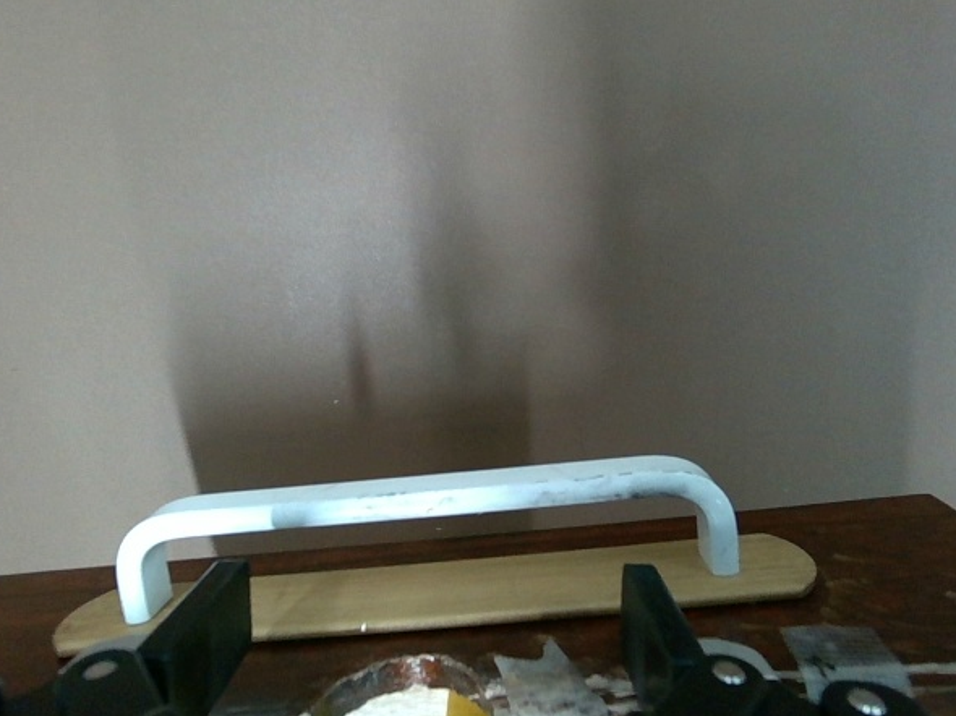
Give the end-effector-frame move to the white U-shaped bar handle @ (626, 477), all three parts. Right: 5.0 cm, up: 2.7 cm and forward: 0.1 cm
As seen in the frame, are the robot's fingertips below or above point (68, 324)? Below
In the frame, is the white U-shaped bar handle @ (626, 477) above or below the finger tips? Above
